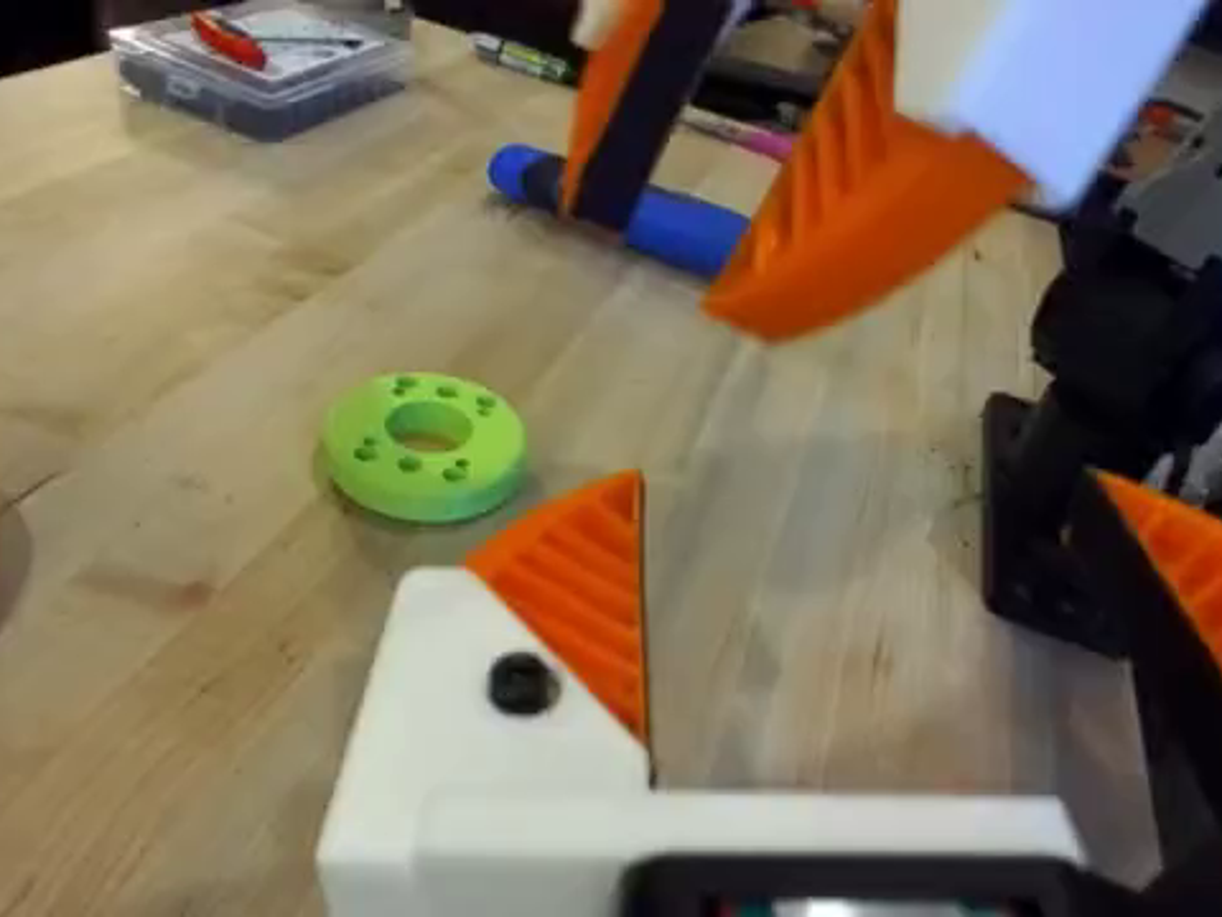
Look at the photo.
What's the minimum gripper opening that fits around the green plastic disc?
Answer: 8.5 centimeters
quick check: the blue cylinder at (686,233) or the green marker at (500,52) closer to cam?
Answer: the blue cylinder
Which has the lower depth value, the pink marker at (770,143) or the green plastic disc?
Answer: the green plastic disc
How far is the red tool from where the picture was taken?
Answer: 66.0 centimeters
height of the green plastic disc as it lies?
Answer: 2.2 centimeters
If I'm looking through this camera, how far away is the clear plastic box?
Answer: 69.1 centimeters
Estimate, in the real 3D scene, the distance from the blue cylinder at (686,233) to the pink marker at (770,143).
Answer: 31.0 centimeters
